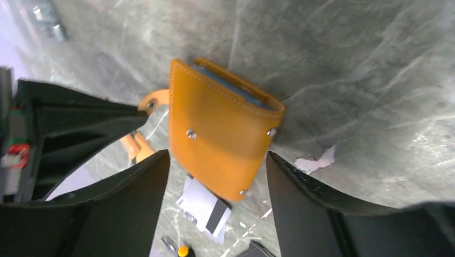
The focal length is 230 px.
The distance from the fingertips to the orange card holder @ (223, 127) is 0.020 meters.
